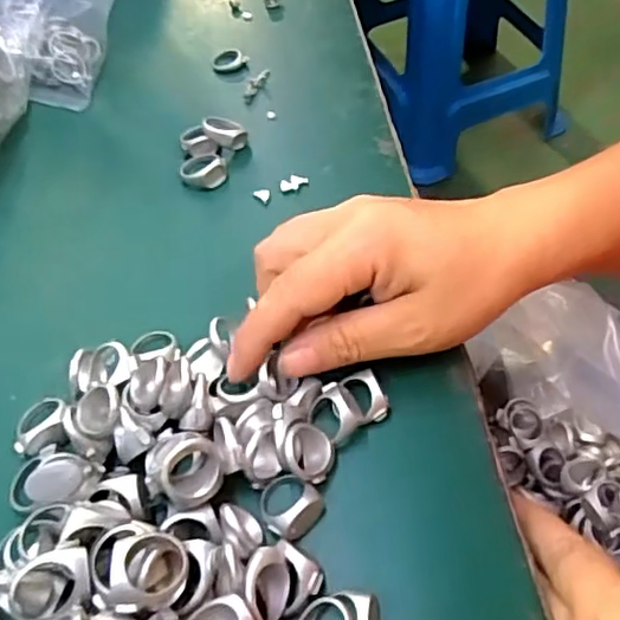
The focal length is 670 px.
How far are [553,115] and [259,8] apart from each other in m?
0.999

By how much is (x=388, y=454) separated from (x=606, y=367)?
11.0cm

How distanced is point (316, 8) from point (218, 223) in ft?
0.667

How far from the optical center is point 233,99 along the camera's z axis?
1.328 feet

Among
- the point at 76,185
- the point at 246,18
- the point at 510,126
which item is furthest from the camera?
the point at 510,126

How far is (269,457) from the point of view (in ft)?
0.895

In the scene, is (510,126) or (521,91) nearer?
(521,91)

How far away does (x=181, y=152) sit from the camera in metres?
0.379

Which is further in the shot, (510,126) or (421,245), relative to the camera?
(510,126)

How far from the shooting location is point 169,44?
1.468 ft

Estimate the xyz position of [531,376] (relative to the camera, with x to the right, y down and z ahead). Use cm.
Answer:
(12.8, 3.8, 38.0)

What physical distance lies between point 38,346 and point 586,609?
24.8cm

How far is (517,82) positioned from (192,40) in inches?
35.01

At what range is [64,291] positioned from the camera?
0.340 m

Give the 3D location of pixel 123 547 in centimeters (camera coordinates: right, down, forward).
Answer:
(-5.5, 7.0, 22.7)

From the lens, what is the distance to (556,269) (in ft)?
0.895

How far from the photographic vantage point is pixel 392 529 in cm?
26.1

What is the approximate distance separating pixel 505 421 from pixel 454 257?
0.147 metres

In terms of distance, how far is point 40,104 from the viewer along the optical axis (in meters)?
0.422

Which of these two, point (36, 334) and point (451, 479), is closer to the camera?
point (451, 479)

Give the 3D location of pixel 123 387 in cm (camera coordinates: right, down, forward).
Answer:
(-7.2, 2.9, 28.7)

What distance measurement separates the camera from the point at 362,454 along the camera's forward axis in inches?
10.91

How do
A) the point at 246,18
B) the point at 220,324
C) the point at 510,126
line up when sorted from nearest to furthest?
1. the point at 220,324
2. the point at 246,18
3. the point at 510,126
